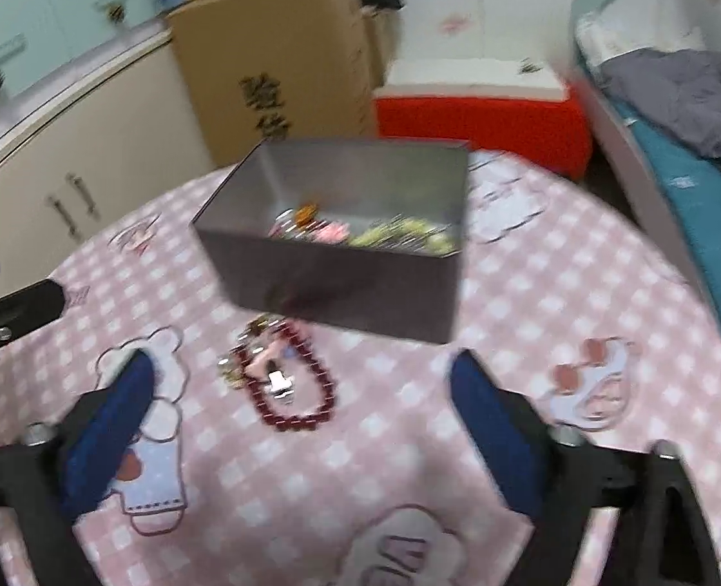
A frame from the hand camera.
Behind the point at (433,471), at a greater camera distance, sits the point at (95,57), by 51.7cm.
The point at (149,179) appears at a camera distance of 84.8cm.
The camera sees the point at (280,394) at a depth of 20.3cm.
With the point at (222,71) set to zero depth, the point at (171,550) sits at -70.1cm.
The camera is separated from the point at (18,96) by 51.5cm.
